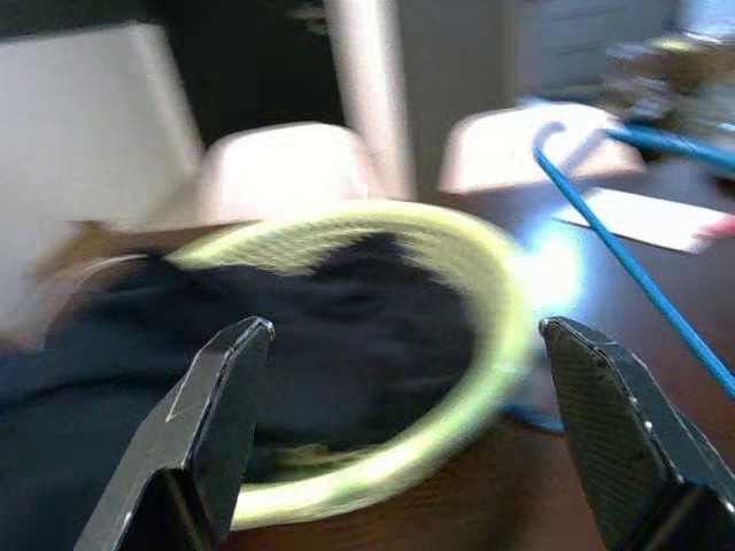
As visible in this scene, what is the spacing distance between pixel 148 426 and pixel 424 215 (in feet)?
1.098

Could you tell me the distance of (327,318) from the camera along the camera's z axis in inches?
14.96

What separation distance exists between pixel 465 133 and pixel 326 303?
0.581 metres

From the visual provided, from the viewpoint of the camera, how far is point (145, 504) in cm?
6.2

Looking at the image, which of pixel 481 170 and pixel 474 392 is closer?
pixel 474 392

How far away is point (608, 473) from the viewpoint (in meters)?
0.079

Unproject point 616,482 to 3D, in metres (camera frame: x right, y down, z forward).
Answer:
(0.040, 0.034, 0.077)

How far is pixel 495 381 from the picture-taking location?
0.725ft

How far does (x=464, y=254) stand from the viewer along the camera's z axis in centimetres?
35.5

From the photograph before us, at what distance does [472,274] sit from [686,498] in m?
0.281

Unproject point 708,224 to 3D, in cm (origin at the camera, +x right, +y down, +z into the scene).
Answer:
(36.7, -5.4, 50.7)

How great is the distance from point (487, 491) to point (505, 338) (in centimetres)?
10.5

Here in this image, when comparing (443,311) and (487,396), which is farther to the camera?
(443,311)

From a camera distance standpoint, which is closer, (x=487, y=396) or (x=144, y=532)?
(x=144, y=532)

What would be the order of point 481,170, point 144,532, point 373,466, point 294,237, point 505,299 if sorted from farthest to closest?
1. point 481,170
2. point 294,237
3. point 505,299
4. point 373,466
5. point 144,532

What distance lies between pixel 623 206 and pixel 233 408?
0.610m

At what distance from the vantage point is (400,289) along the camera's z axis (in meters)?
0.385

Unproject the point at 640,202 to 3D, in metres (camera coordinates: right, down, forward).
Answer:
(0.333, -0.088, 0.577)

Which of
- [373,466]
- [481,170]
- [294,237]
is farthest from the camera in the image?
[481,170]

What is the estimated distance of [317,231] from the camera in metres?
0.435

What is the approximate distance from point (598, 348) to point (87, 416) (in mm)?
236

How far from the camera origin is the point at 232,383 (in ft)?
0.277

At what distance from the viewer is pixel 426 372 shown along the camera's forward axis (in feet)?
0.971
